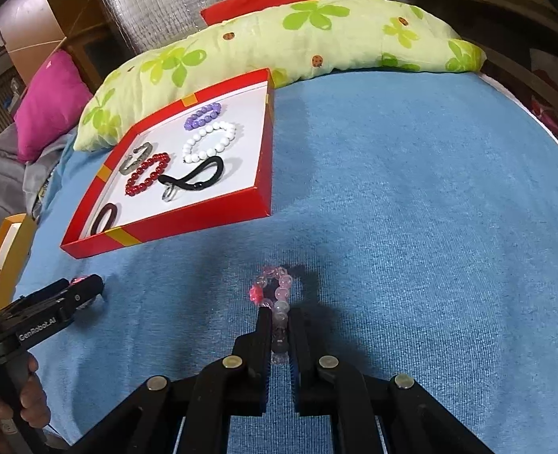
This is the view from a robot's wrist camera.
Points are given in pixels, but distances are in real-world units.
- How far do you reckon the spot at column 376, row 312 is from the spot at column 484, row 313?
- About 6.9 centimeters.
- The spot at column 484, row 313 or the spot at column 284, row 130: which one is nearer the camera?
- The spot at column 484, row 313.
- How far does the camera sit from the spot at column 364, row 150?
- About 19.7 centimeters.
- Which of the spot at column 266, row 285 and the spot at column 322, row 423 is at the front, depth-wise?
- The spot at column 322, row 423.
- I'd like the distance from the camera to the spot at column 163, row 240.
- About 19.4 centimeters.
- So how far is the spot at column 284, row 130 from the spot at column 322, row 423?
- About 25.0 centimeters.
- distance from camera to the spot at column 376, row 312?
- About 11.7 centimeters.
